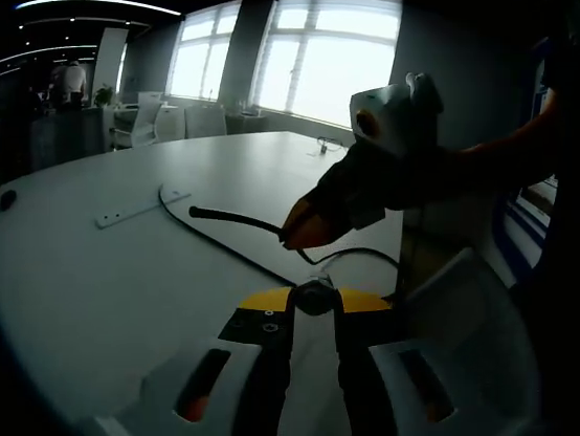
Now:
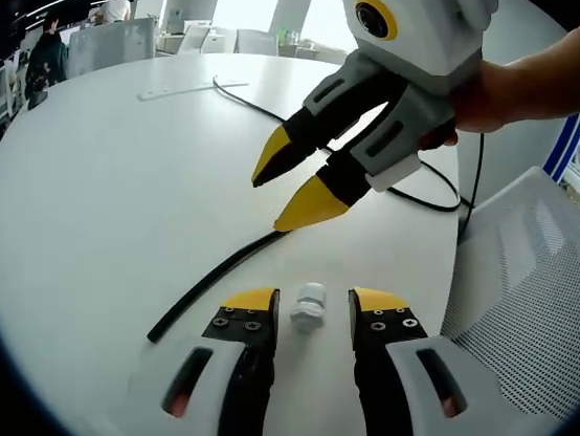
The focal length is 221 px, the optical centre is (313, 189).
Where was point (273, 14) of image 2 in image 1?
[221, 80]
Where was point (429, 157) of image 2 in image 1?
[369, 241]
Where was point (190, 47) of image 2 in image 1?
[144, 122]
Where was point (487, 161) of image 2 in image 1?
hidden
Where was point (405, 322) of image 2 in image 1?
on the gripper
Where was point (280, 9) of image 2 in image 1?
[226, 76]
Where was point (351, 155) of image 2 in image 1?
moved
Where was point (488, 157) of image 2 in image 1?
hidden
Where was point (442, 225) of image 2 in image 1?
hidden
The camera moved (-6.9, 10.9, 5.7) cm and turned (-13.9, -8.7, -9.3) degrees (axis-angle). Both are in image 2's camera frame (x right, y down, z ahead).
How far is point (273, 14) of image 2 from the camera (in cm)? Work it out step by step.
In image 1: (221, 80)
Lens distortion: too large to triangulate
Depth ≈ 255.6 cm
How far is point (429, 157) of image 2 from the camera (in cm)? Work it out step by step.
In image 1: (369, 241)
Lens distortion: too large to triangulate
Depth ≈ 48.5 cm
